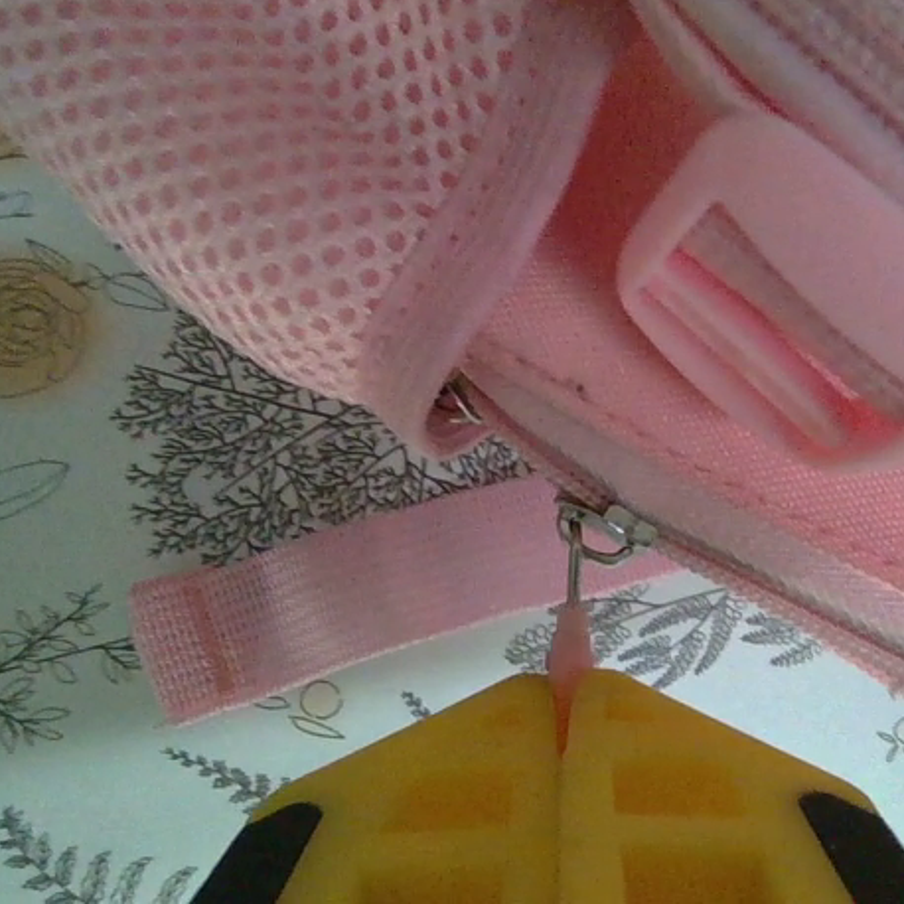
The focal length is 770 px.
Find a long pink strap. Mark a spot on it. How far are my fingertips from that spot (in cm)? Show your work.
Where the fingertips would meet: pixel (558, 712), depth ~ 9.4 cm
Long pink strap: pixel (342, 597), depth ~ 14.3 cm
Forward = object depth - fingertip depth = 14.3 - 9.4 = 4.9 cm
Right of the fingertips ~ -3.9 cm
Down from the fingertips ~ -0.3 cm
Straight-line distance = sqrt(forward**2 + right**2 + down**2) = sqrt(4.9**2 + (-3.9)**2 + (-0.3)**2) = 6.3 cm
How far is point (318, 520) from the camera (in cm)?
14.6
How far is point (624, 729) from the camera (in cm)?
7.6
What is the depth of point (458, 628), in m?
0.146
